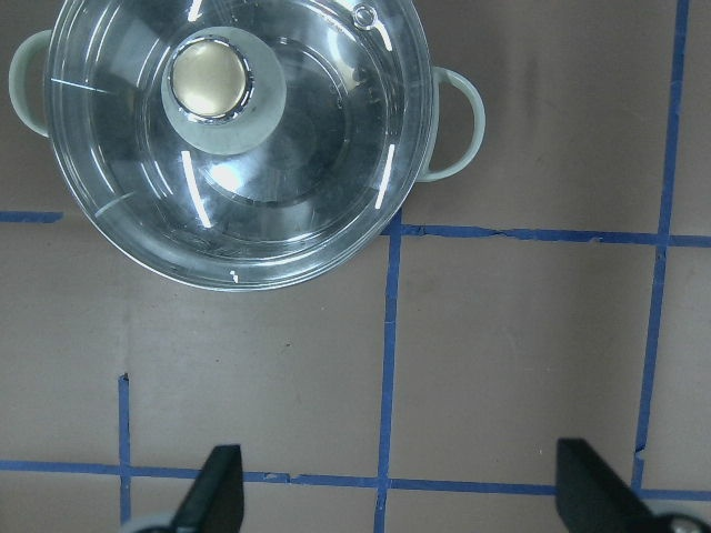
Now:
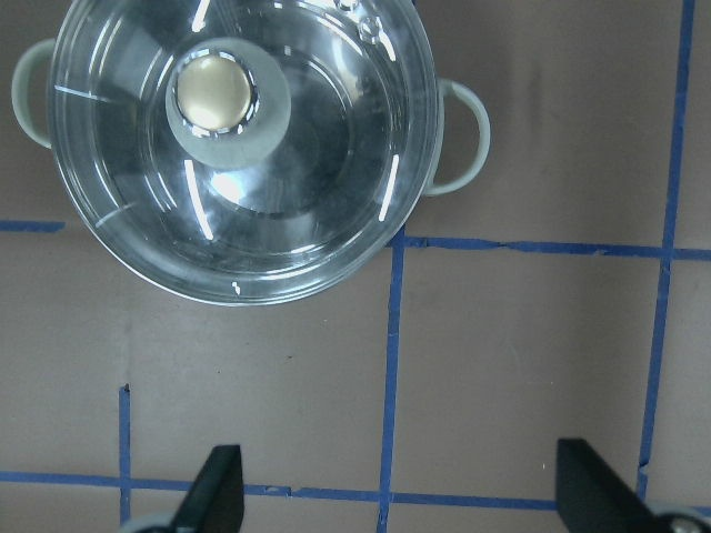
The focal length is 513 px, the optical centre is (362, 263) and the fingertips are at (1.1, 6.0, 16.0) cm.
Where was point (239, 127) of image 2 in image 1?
[234, 113]
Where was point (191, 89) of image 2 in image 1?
[186, 75]
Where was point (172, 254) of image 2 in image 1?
[169, 242]
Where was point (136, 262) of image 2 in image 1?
[134, 250]
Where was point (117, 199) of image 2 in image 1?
[114, 188]
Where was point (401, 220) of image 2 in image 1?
[397, 206]
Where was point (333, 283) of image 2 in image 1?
[330, 268]
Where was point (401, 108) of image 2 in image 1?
[397, 97]
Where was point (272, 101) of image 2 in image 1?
[267, 88]
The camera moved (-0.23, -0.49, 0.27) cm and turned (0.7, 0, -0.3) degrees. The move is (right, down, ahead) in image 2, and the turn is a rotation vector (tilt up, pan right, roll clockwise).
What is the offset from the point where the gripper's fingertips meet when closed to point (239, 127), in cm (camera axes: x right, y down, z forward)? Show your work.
Same point in image 1: (234, 113)
Lens distortion: small
Without the rotation = (234, 113) rotated by (-0.7, 0, 0.3) degrees = (235, 119)
Disparity in y = 119 − 127 = -8 px, too small to triangulate
Depth ≈ 25.5 cm
Right of the camera = (x − centre x) × depth / focal length = (239 − 362) × 25.5 / 513 = -6.1 cm
Down from the camera = (y − centre y) × depth / focal length = (127 − 263) × 25.5 / 513 = -6.8 cm
Offset = (right, down, depth) − fingertips = (-6.1, -6.8, 25.5) − (1.1, 6.0, 16.0) = (-7.2, -12.8, 9.5) cm
Between the fingers? no
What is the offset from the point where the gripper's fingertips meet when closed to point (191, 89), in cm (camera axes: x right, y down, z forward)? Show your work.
Same point in image 1: (186, 75)
Lens distortion: small
Without the rotation = (186, 75) rotated by (-0.7, 0, 0.3) degrees = (188, 81)
Disparity in y = 81 − 89 = -8 px, too small to triangulate
Depth ≈ 25.0 cm
Right of the camera = (x − centre x) × depth / focal length = (191 − 362) × 25.0 / 513 = -8.3 cm
Down from the camera = (y − centre y) × depth / focal length = (89 − 263) × 25.0 / 513 = -8.5 cm
Offset = (right, down, depth) − fingertips = (-8.3, -8.5, 25.0) − (1.1, 6.0, 16.0) = (-9.4, -14.5, 9.0) cm
Between the fingers? no
